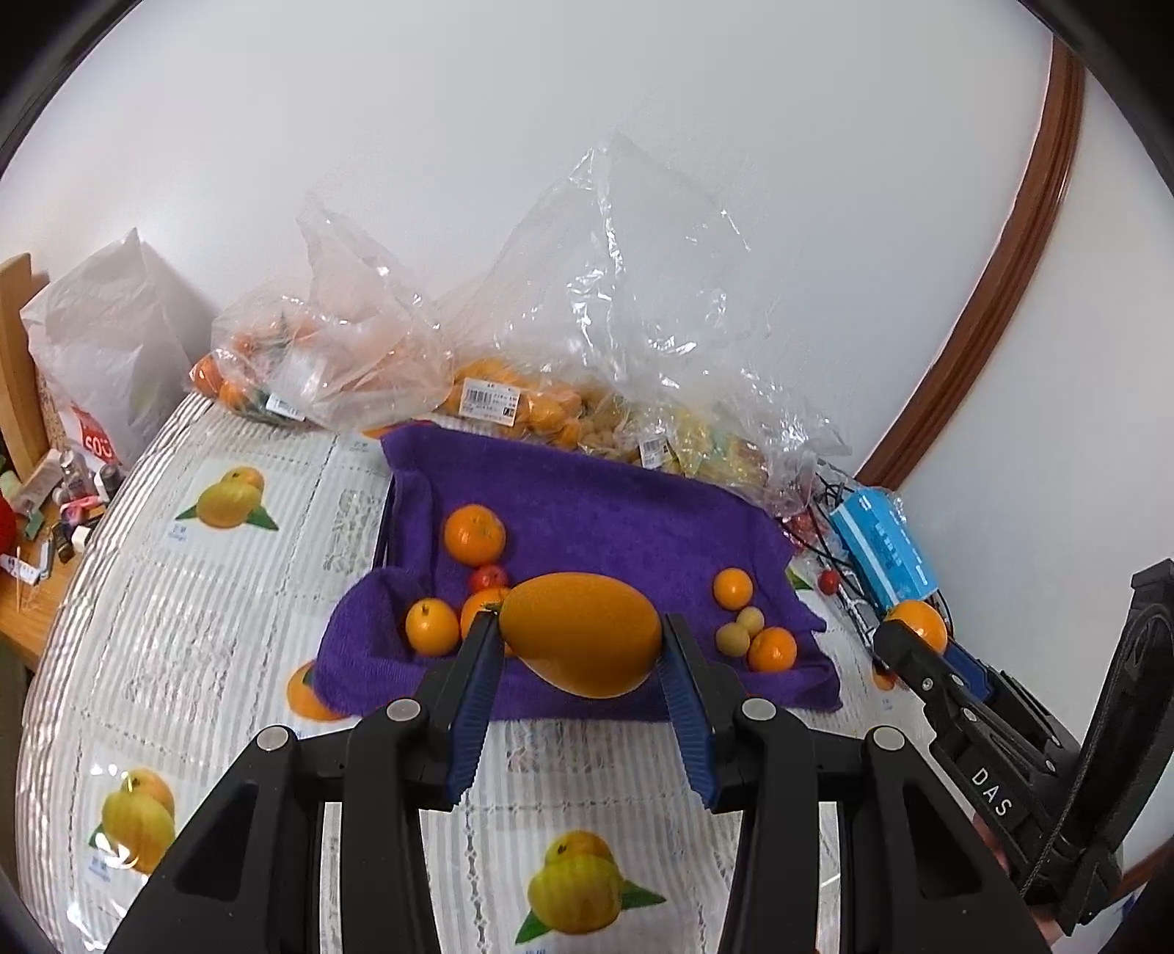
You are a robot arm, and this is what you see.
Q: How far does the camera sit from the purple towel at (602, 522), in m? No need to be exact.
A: 0.39 m
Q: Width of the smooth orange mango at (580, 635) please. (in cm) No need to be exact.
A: 4 cm
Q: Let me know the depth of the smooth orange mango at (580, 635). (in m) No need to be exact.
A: 0.11 m
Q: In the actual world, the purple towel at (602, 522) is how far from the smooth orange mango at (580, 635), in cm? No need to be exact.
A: 28 cm
